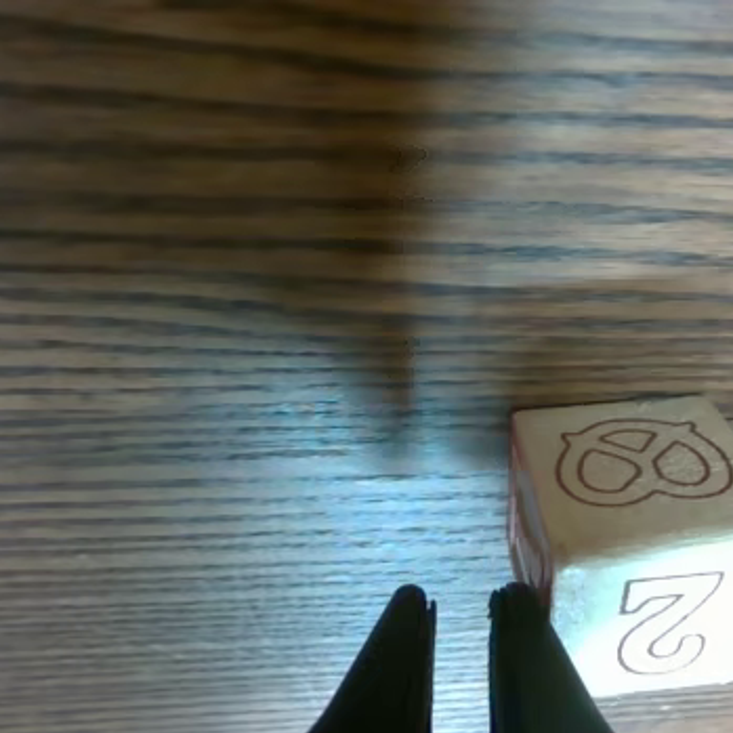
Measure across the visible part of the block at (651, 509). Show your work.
Actual size ~ 4.0 cm
Edge pixels: (643, 401), (666, 688)
Size in the image = sqrt((666 - 643)**2 + (688 - 401)**2) = 288 px
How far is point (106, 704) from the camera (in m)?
0.133
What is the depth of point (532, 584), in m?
0.094
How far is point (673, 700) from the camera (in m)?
0.152
